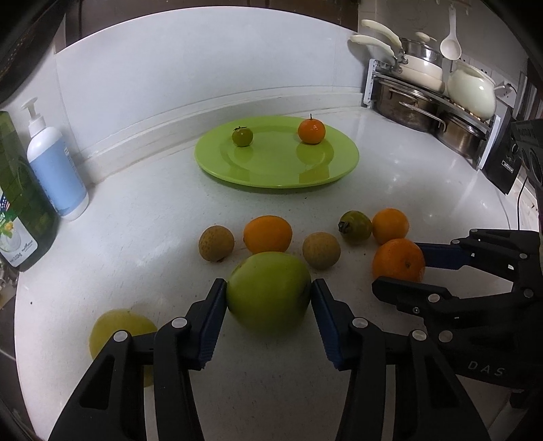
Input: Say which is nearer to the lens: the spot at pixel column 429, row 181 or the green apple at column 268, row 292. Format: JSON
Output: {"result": "green apple at column 268, row 292"}
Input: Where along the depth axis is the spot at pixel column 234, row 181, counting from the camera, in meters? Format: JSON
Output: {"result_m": 0.202}
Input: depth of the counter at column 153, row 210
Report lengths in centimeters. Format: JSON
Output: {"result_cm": 20.4}
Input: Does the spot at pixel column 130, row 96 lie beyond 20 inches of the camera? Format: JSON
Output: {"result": false}
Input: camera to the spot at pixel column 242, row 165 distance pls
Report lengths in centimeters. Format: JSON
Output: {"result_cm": 24.6}
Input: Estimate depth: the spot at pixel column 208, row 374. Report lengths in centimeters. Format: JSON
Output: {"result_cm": 10.4}
